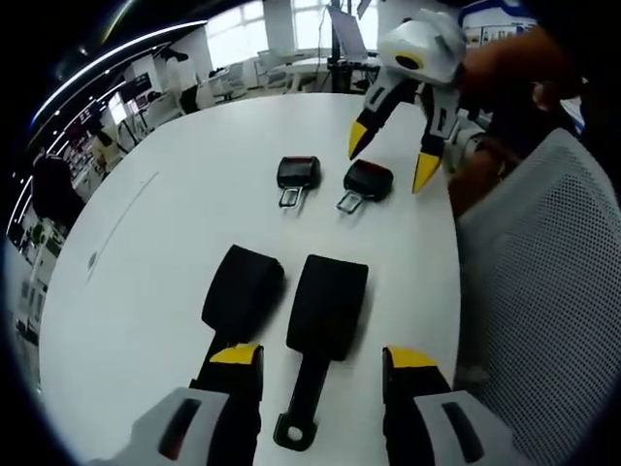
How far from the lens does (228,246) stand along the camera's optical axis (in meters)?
0.20

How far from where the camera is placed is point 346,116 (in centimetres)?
36.4

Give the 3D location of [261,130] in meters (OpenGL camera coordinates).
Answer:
(-0.113, 0.227, -0.345)

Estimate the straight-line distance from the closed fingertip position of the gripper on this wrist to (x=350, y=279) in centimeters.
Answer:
5.0

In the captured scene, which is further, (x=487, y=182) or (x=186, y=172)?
(x=487, y=182)

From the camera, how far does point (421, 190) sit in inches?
9.23

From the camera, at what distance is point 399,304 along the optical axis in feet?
0.53

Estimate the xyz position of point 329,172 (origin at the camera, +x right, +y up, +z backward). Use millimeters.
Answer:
(13, 98, -257)

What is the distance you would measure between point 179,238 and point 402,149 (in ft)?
1.14

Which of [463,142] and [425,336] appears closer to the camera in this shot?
[425,336]

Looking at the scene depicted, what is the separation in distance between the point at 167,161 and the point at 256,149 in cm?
23.2

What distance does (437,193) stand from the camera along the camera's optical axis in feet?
0.76

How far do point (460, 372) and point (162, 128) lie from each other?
99.7 cm

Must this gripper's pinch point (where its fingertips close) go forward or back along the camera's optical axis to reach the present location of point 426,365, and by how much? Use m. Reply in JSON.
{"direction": "back", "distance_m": 0.040}

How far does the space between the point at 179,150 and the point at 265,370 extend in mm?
471

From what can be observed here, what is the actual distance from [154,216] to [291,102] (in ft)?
1.40

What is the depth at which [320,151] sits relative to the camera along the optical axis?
286mm

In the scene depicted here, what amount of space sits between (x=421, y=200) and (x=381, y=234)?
80 mm

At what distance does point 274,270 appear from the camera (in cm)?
16.3

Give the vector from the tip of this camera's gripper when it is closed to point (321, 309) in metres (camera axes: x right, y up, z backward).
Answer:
(-0.002, 0.016, -0.021)

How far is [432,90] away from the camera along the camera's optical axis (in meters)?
0.15

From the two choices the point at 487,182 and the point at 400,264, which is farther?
the point at 487,182

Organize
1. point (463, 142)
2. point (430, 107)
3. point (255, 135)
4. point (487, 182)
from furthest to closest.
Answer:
point (463, 142) > point (487, 182) > point (255, 135) > point (430, 107)

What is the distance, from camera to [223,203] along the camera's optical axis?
0.779 feet

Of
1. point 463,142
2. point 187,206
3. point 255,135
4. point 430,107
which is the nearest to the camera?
point 430,107

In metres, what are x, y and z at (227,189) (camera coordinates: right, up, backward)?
(-0.124, 0.077, -0.252)

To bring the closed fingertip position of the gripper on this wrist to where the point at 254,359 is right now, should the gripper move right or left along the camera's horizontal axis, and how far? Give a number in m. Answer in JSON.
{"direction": "left", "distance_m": 0.035}
